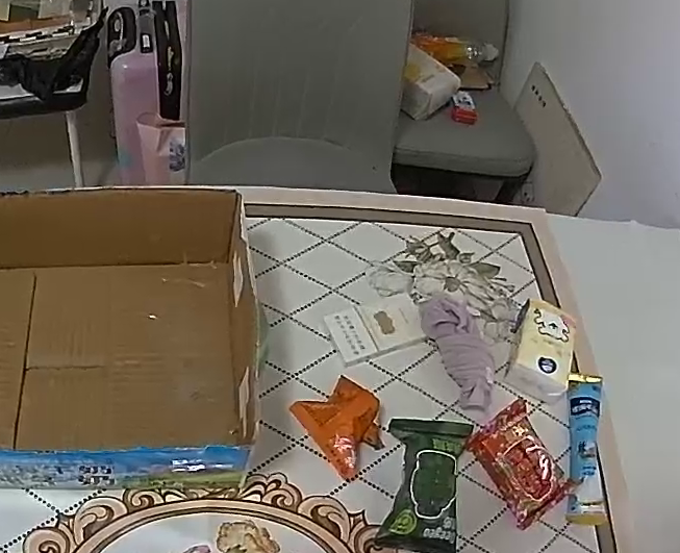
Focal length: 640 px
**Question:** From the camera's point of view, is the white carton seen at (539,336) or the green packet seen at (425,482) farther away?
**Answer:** the white carton

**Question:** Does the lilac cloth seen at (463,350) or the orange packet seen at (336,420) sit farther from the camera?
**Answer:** the lilac cloth

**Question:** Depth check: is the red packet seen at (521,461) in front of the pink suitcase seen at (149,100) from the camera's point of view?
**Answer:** yes

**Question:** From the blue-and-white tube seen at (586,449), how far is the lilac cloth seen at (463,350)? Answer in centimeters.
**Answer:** approximately 16.9 centimeters

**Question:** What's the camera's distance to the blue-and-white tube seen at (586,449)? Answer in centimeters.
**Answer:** approximately 61.8 centimeters

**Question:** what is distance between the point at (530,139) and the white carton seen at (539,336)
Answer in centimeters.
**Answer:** approximately 88.9 centimeters

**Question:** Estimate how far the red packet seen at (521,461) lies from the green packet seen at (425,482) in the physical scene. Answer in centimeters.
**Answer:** approximately 11.8 centimeters

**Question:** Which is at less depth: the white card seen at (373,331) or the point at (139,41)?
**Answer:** the white card seen at (373,331)

